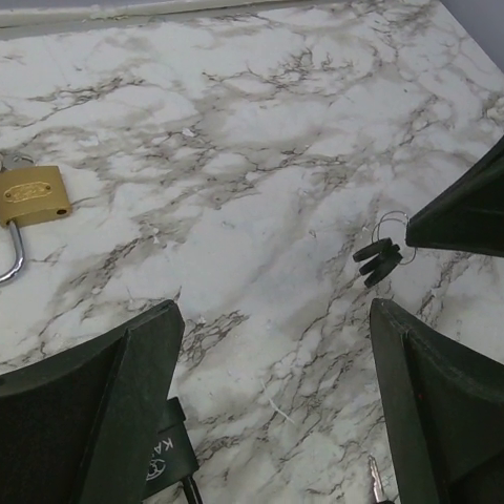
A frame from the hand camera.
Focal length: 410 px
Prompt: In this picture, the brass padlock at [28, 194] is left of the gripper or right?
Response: left

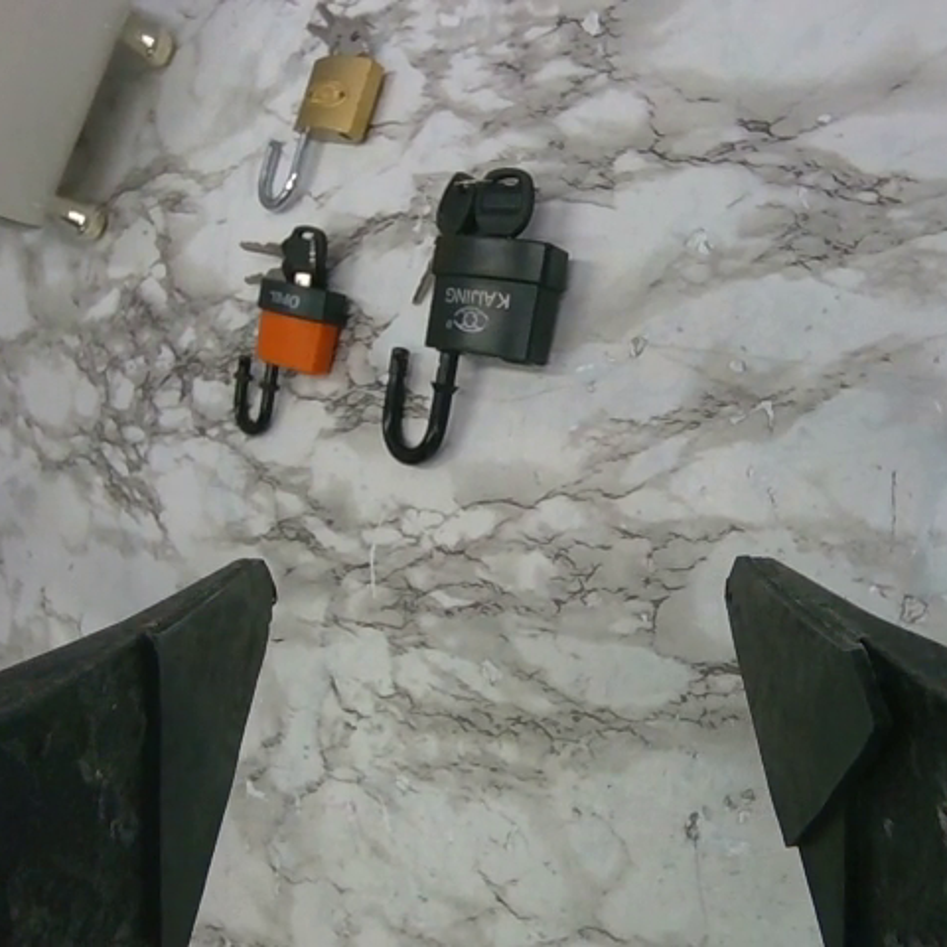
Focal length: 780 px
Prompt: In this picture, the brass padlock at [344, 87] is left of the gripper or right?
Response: left

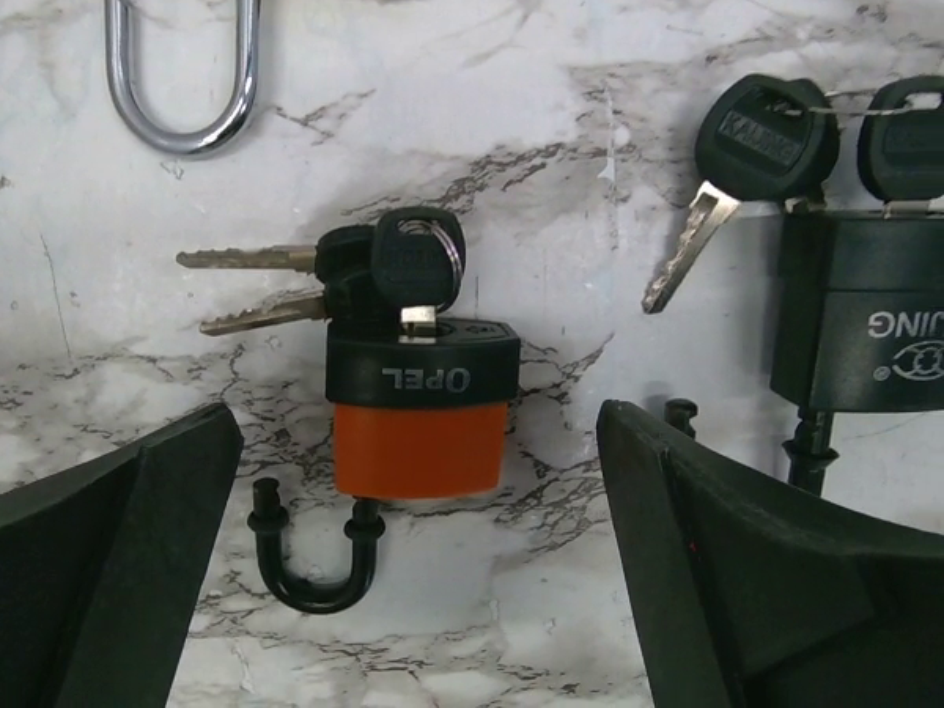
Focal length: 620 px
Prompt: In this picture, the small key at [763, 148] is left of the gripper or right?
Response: right

